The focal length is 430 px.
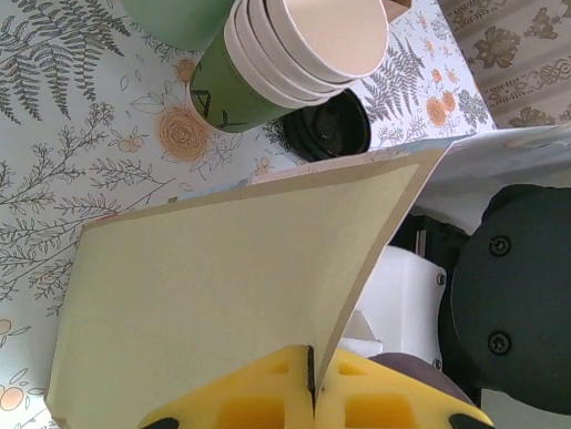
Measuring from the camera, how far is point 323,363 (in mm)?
80

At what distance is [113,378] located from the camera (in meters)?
0.189

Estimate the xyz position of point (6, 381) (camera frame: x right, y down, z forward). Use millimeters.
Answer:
(-165, 99, 262)

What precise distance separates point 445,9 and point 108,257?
2.246 ft

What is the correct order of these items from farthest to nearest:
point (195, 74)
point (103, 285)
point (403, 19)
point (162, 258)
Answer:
1. point (403, 19)
2. point (195, 74)
3. point (103, 285)
4. point (162, 258)

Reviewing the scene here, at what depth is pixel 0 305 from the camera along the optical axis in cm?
26.6

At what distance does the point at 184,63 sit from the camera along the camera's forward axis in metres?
0.365

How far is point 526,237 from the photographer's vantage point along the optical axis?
0.113 m

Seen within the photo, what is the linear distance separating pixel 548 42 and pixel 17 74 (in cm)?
67.2

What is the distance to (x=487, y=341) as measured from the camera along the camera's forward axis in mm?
117

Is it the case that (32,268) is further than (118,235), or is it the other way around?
(32,268)

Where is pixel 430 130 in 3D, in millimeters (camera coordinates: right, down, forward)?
(191, -111, 558)

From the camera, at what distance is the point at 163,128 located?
0.345 metres

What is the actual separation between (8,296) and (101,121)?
0.435 ft

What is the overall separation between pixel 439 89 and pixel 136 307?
0.532 meters

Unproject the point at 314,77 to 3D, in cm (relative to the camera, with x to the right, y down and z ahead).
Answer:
(1.7, -8.2, 25.5)

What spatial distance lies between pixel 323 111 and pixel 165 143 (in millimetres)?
158

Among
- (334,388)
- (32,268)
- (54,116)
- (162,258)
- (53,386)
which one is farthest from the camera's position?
(54,116)

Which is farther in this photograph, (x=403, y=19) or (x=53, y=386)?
(x=403, y=19)

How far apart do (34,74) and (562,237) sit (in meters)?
0.324

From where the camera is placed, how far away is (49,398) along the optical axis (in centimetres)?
25.8

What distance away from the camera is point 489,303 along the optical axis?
118mm

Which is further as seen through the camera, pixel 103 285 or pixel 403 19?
pixel 403 19
